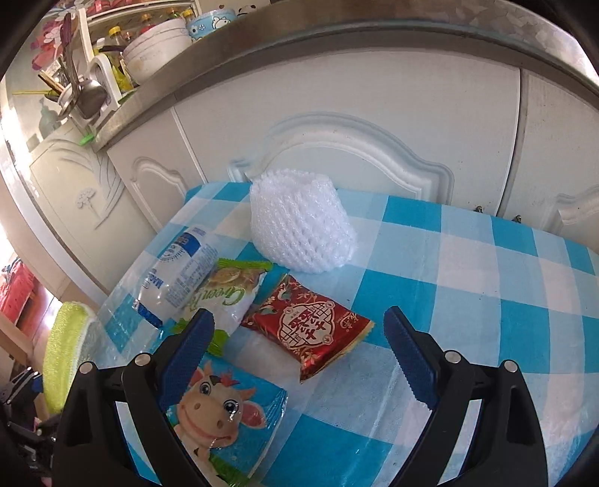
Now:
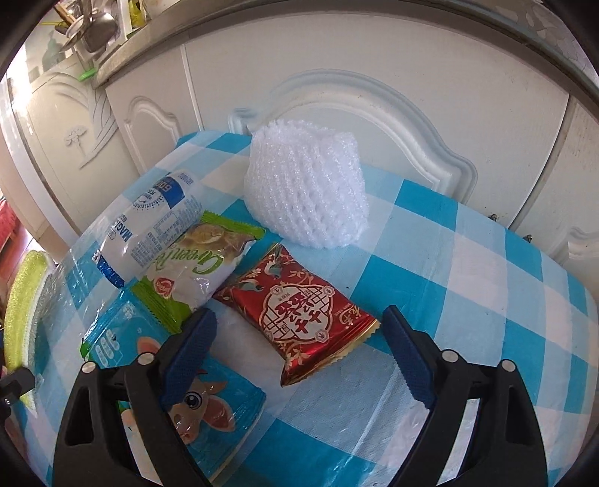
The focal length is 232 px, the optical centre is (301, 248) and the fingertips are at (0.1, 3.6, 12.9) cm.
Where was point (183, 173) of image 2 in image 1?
[196, 227]
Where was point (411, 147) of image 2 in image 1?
[389, 166]
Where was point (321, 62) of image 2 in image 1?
[296, 107]
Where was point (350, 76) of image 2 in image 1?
[324, 115]
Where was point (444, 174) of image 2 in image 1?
[424, 182]
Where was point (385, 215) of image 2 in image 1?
[374, 233]
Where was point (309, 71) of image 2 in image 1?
[288, 117]
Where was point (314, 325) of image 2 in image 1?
[320, 332]
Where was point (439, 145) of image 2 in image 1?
[413, 158]
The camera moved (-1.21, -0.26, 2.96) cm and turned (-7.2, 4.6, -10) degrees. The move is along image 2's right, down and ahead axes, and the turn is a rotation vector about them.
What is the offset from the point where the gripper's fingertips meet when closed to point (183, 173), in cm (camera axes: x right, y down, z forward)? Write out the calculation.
Same point in image 1: (196, 227)
Lens distortion: too large to triangulate
Depth: about 14.6 cm
Right of the camera: about -8.5 cm
Down from the camera: about -5.4 cm
Offset = (right, down, depth) - fingertips = (-8.5, -5.4, 14.6) - (0.1, 3.6, 12.9) = (-8.6, -9.0, 1.7) cm
Would the fingertips close on that exact spot? no
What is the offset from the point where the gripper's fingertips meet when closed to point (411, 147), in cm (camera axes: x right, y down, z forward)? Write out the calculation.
Same point in image 1: (389, 166)
Lens distortion: too large to triangulate
Depth: about 17.5 cm
Right of the camera: about 9.8 cm
Down from the camera: about -9.0 cm
Offset = (right, down, depth) - fingertips = (9.8, -9.0, 17.5) - (0.1, 3.6, 12.9) = (9.7, -12.6, 4.6) cm
Would the fingertips close on that exact spot? no
